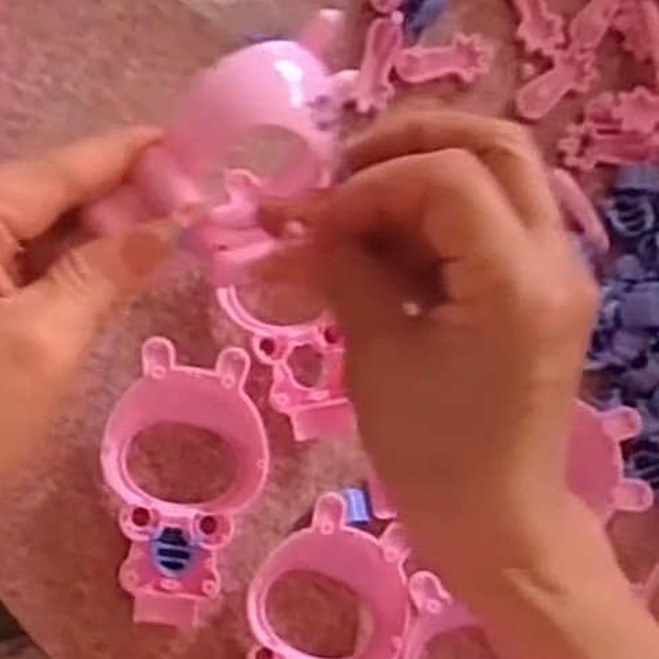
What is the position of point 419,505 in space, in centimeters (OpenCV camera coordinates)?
(2.6, 5.2, 28.7)

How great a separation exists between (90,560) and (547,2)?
311 millimetres

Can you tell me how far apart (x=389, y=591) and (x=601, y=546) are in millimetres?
94

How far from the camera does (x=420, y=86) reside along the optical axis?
433 mm

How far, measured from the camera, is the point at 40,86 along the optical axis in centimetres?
39.7

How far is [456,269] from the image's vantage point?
264 mm

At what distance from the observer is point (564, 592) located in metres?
0.282

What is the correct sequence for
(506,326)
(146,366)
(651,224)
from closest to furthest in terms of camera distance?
(506,326), (146,366), (651,224)

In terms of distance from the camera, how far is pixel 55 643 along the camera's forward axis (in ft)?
1.154

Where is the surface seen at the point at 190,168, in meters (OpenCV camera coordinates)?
(-0.040, -0.045, 0.279)

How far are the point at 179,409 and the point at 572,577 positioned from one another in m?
0.152

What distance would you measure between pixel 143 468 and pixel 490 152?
176mm

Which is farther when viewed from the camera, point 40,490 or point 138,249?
point 40,490

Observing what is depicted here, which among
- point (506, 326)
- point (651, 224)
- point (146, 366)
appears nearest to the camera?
point (506, 326)

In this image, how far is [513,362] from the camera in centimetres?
26.1

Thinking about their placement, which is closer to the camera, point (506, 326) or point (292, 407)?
point (506, 326)

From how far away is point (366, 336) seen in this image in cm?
28.3

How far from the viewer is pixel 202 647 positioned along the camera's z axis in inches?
14.34

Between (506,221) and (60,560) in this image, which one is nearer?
(506,221)

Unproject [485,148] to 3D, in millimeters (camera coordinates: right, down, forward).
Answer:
(41, -49, 284)

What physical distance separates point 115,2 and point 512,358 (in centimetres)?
24.9

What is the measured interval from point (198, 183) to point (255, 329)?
109 mm

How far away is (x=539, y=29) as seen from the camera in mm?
449
